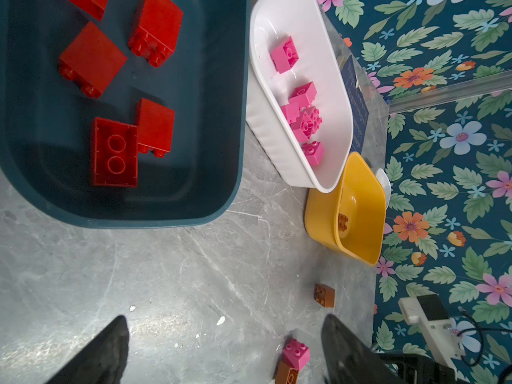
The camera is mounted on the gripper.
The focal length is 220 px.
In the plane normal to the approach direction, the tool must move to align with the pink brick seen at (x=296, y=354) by 0.104 m right and 0.275 m down.
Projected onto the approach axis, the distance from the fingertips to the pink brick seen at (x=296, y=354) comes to 0.148 m.
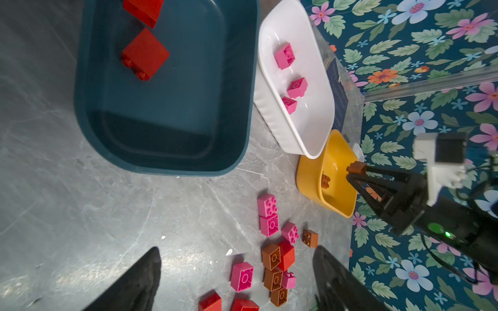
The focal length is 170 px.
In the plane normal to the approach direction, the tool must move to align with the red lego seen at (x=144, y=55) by 0.104 m left and 0.094 m up.
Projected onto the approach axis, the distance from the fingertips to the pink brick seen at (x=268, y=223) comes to 0.175 m.
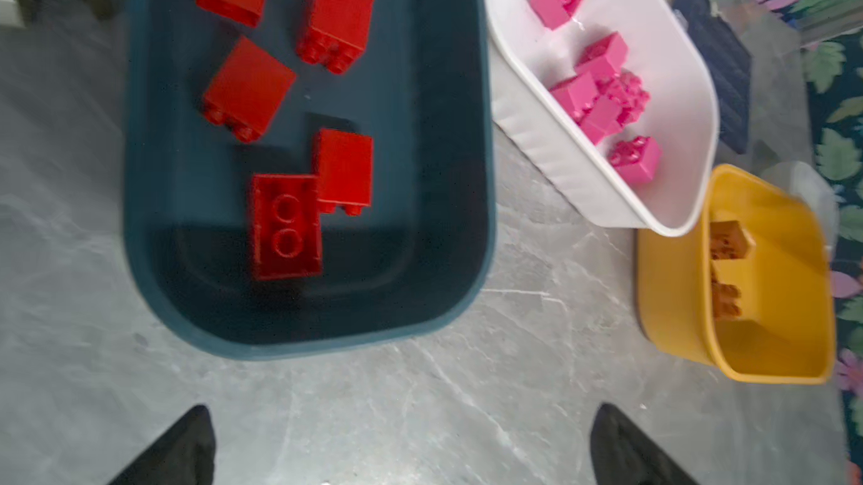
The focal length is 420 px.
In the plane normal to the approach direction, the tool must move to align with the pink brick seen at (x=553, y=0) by 0.111 m right and 0.062 m up.
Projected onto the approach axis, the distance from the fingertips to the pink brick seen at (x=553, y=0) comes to 0.298 m.
